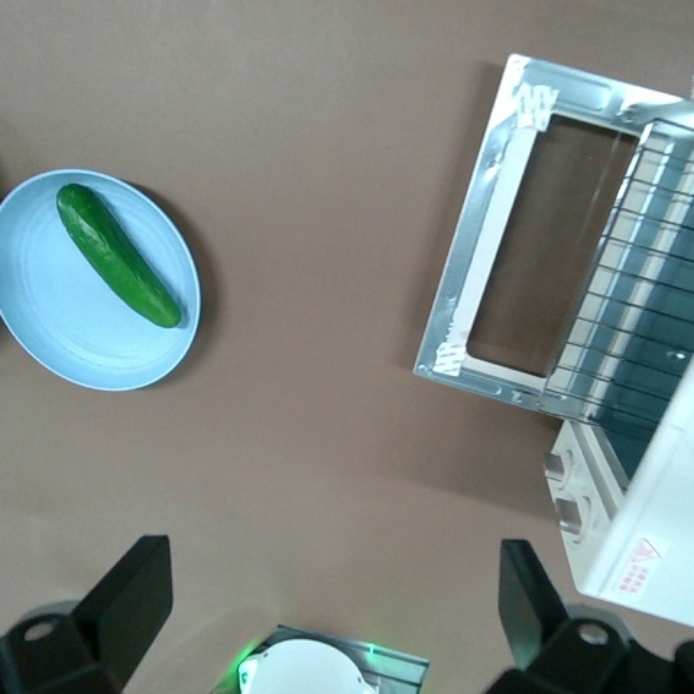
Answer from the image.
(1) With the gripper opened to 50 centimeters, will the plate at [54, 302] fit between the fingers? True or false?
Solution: True.
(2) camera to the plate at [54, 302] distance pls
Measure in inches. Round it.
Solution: 23
